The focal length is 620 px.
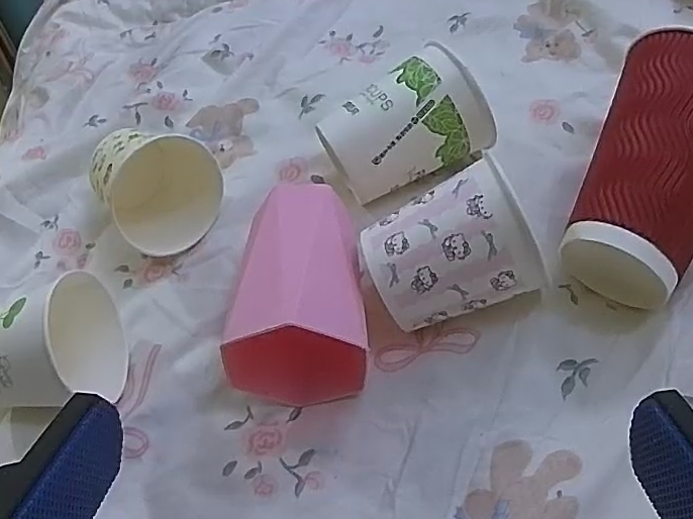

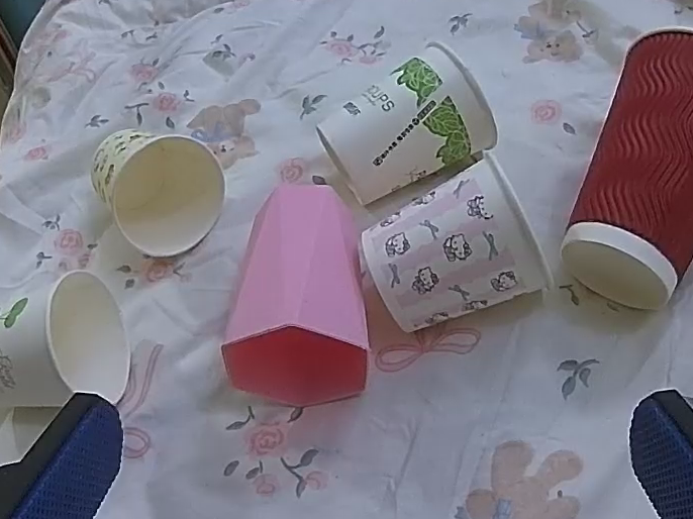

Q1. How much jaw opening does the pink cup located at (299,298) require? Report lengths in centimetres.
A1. ~5.6cm

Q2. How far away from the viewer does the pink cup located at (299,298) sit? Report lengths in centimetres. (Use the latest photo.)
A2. ~25.4cm

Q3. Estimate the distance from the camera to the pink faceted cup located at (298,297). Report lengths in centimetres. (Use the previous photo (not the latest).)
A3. ~25.4cm

